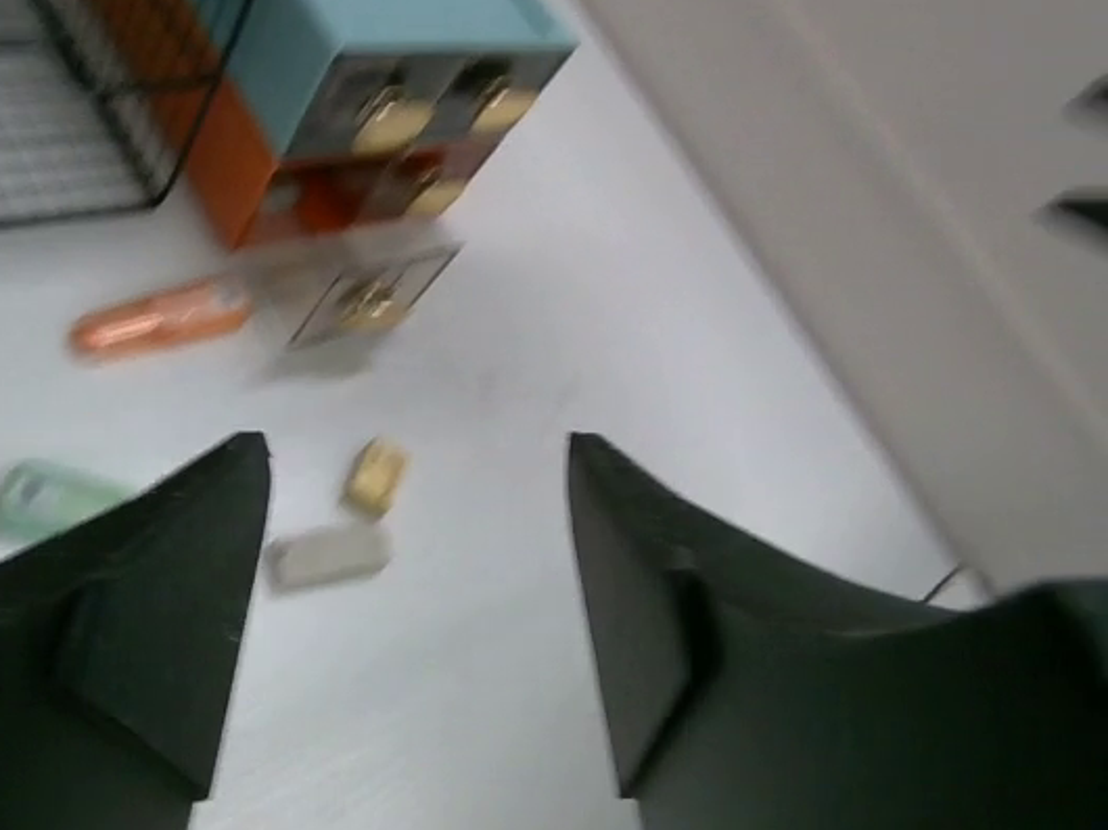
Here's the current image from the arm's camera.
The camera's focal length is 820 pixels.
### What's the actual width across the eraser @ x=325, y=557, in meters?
0.023m

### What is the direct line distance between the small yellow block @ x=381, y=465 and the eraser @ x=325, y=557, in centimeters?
5.5cm

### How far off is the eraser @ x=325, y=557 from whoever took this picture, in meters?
0.368m

